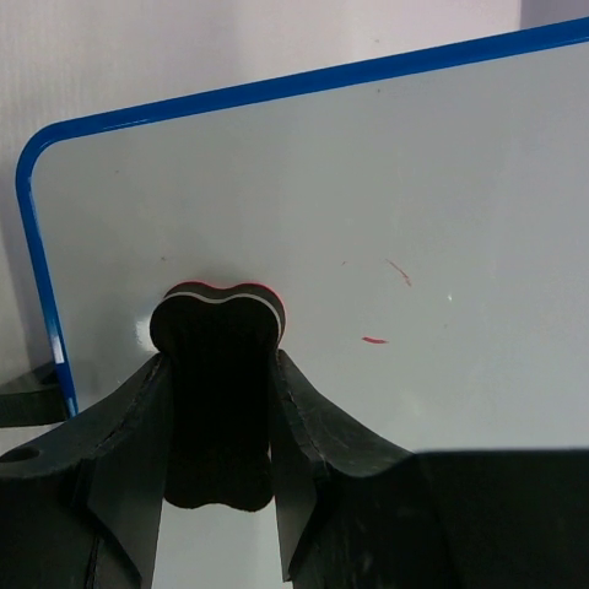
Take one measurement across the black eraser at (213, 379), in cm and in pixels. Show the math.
Real size ≈ 6.9 cm
Endpoints: (206, 503), (219, 288)
Apparent size = sqrt((219 - 206)^2 + (503 - 288)^2) = 215 px
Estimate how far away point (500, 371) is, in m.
0.153
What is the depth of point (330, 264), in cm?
15.1
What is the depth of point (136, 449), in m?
0.097
